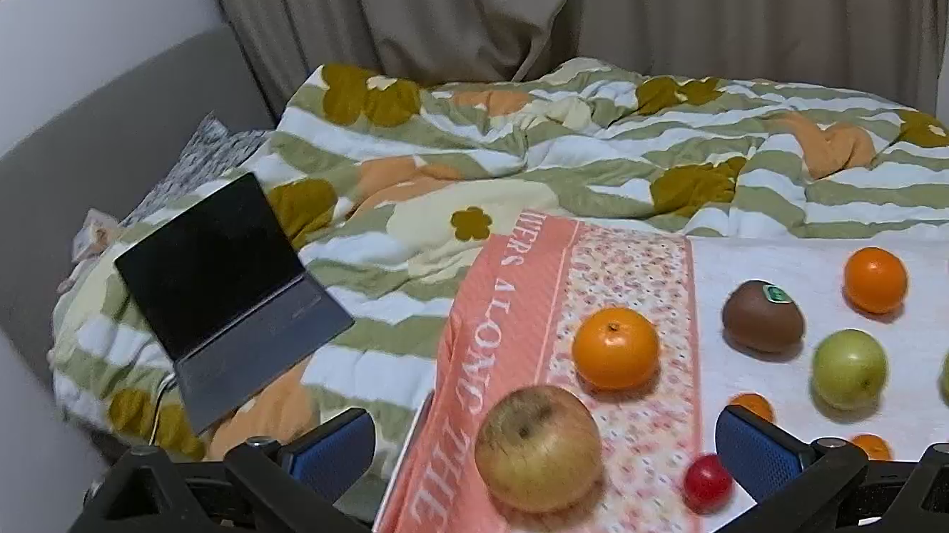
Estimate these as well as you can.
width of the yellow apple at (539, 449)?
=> About 0.069m.
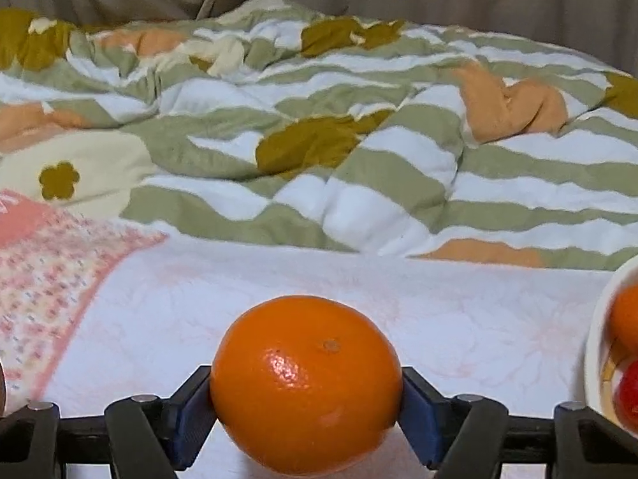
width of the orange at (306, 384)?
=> About 0.051m.
